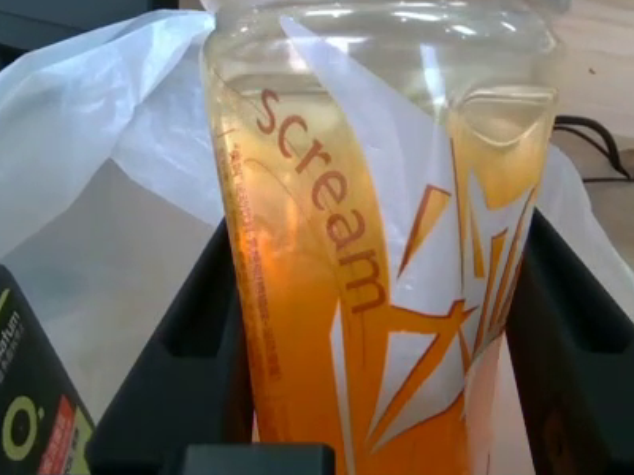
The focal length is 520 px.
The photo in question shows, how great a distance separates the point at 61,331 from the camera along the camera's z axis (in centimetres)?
24.3

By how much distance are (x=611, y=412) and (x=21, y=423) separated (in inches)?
5.53

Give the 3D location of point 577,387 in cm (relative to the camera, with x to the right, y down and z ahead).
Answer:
(3.8, 2.2, 7.4)

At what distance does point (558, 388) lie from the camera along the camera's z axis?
0.08m

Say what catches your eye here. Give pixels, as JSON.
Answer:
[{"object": "white plastic shopping bag", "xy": [43, 125]}]

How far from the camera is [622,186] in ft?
1.12

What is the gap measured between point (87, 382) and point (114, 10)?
161mm

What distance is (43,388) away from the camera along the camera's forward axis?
0.15 metres

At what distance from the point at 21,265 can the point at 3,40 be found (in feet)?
0.38

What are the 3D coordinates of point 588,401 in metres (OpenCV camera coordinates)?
(0.038, 0.023, 0.071)

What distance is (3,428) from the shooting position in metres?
0.14

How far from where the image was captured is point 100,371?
0.763ft

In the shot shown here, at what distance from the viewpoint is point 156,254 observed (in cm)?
27.0

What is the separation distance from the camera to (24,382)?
0.14 m
